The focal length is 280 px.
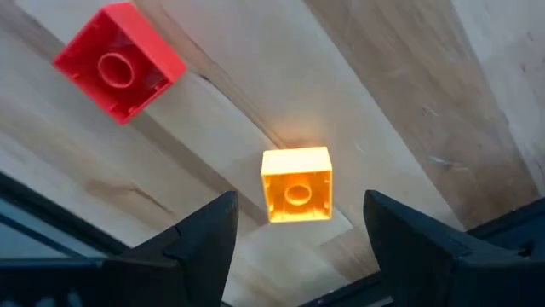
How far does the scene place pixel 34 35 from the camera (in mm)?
115

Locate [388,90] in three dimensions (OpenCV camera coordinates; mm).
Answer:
(51, -29, 127)

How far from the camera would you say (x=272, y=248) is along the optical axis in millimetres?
186

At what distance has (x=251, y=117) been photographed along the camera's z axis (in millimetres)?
135

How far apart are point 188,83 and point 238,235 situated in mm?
102

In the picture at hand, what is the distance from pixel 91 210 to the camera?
0.167 metres

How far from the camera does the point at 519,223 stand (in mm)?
162

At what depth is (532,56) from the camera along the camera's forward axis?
119 millimetres

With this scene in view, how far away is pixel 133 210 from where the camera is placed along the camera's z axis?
16.7cm

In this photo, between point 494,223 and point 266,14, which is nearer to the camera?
point 266,14

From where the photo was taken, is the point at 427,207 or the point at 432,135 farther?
the point at 427,207

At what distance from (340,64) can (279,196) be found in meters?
0.067

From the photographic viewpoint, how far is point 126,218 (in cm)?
17.1

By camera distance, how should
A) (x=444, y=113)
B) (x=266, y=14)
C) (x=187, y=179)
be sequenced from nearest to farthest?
(x=266, y=14), (x=444, y=113), (x=187, y=179)

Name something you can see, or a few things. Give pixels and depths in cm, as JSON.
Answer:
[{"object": "red square block", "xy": [119, 62], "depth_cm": 10.9}, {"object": "small yellow-orange square block", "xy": [296, 195], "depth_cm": 13.6}]

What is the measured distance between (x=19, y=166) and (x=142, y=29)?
0.115 metres

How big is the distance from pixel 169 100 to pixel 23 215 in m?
0.126

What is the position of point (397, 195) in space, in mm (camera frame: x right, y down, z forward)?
(70, 24, 161)
